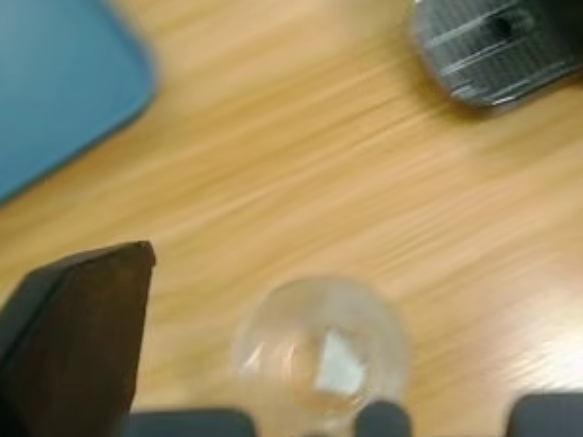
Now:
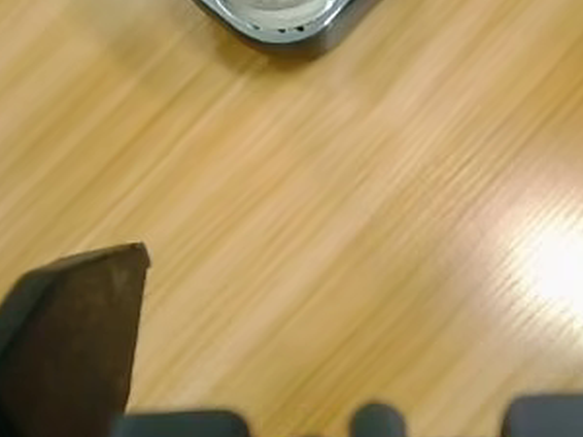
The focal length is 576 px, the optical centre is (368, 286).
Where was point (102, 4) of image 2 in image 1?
[340, 19]
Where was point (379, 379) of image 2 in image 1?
[446, 380]
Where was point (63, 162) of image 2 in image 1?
[268, 125]
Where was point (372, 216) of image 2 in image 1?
[485, 254]
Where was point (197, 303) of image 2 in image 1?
[329, 269]
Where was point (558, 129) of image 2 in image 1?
out of view
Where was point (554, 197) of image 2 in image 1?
out of view
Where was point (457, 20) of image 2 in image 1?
out of view
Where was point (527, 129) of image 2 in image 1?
out of view
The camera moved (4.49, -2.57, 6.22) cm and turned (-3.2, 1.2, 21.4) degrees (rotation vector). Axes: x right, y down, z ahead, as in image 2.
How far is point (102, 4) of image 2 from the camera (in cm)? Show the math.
In image 1: (340, 19)
Lens distortion: small
With the camera's turn undone = (340, 19) rotated by (3.2, -1.2, -21.4) degrees = (223, 11)
Disparity in x = 223 − 102 = 121 px
Pixels from centre = 223 − 368 = -145 px
Depth = (focal length × move right − pixels from centre × move ahead) ÷ disparity = (576 × 4.49 − (-145) × 6.22) ÷ 121 = (2586.24 − (-901.9)) ÷ 121 = 3488.14 ÷ 121 = 28.8 cm
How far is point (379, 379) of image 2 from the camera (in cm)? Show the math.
In image 1: (446, 380)
Lens distortion: small
With the camera's turn undone = (446, 380) rotated by (3.2, -1.2, -21.4) degrees = (456, 315)
Disparity in x = 456 − 379 = 77 px
Pixels from centre = 456 − 368 = 88 px
Depth = (focal length × move right − pixels from centre × move ahead) ÷ disparity = (576 × 4.49 − 88 × 6.22) ÷ 77 = (2586.24 − 547.36) ÷ 77 = 2038.88 ÷ 77 = 26.5 cm
